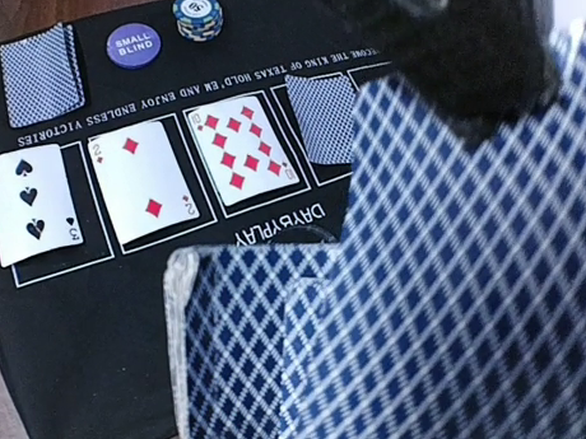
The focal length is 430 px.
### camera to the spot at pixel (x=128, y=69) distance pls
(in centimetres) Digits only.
32.6

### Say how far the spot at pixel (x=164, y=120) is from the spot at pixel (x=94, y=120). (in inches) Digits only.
2.2

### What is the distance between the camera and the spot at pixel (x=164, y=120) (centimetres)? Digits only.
31.9

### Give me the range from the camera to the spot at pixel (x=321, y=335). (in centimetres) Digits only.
6.4

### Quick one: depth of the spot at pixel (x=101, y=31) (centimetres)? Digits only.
32.9

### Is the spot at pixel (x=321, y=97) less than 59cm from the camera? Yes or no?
Yes

